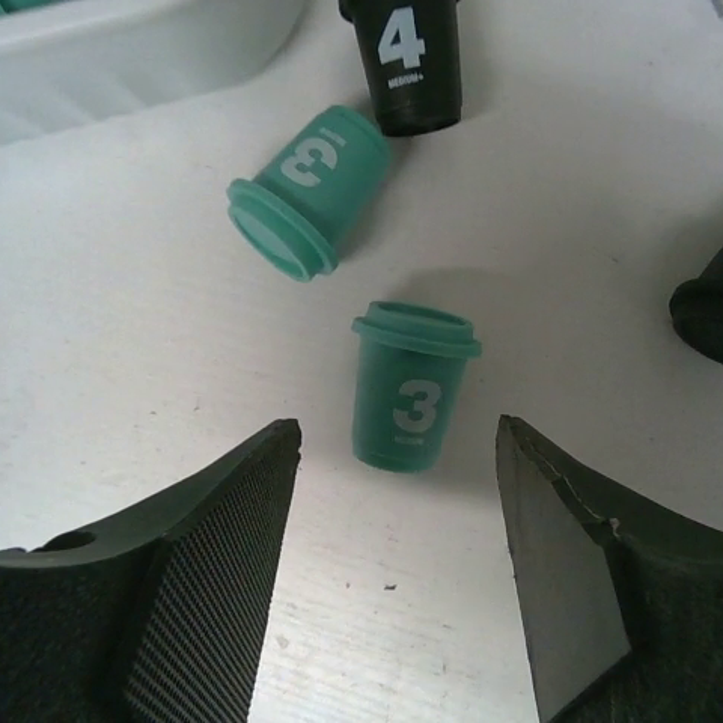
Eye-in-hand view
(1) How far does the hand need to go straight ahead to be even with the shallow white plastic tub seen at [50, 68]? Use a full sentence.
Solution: Along the tool axis, the shallow white plastic tub seen at [50, 68] sits beyond the tool tip by 2.3 in.
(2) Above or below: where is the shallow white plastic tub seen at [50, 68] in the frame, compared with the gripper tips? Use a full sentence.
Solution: The shallow white plastic tub seen at [50, 68] appears above the gripper tips in the frame.
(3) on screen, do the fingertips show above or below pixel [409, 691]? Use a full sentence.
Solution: The fingertips appear above pixel [409, 691] in the picture.
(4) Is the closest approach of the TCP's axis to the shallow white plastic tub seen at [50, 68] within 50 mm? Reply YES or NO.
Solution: NO
